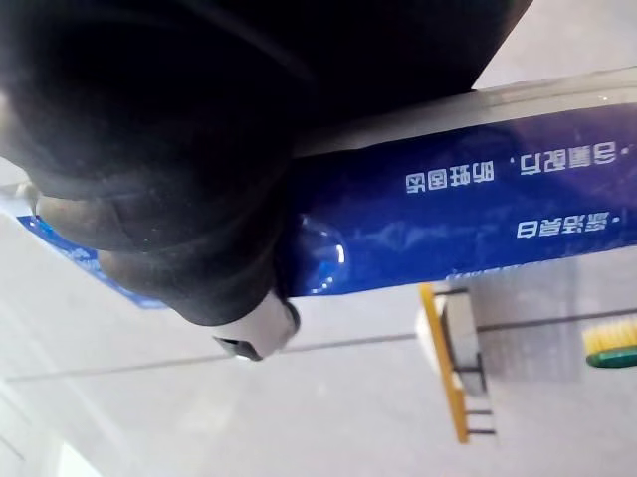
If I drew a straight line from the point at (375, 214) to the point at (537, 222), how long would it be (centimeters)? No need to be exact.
4 cm
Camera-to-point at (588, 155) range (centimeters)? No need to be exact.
8 cm
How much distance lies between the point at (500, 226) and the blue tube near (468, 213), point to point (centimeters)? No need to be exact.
1 cm
